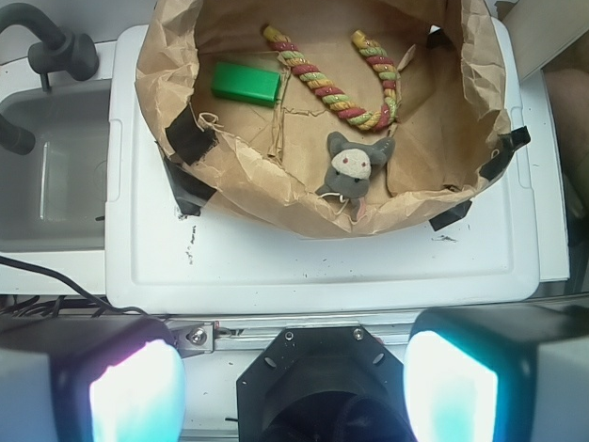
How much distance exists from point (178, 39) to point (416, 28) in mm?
230

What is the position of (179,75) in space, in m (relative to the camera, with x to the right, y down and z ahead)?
(-0.076, -0.096, 0.199)

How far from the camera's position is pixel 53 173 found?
311 millimetres

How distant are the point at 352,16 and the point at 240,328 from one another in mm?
318

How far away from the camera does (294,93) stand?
30.7 centimetres

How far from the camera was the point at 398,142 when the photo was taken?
0.299m

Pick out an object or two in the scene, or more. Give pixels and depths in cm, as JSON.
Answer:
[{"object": "white tray", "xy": [326, 261], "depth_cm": 29.2}, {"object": "grey sink", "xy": [53, 176], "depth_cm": 31.1}, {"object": "gray animal", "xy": [351, 166], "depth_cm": 25.6}]

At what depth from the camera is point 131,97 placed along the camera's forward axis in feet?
1.021

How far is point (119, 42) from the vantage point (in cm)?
32.0

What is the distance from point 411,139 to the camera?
0.984 feet

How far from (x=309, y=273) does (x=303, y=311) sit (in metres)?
0.036

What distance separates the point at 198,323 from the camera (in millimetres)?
284

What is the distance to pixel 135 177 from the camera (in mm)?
302

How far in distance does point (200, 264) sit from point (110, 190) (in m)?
0.119

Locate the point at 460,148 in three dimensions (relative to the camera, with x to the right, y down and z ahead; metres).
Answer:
(0.154, -0.068, 0.288)
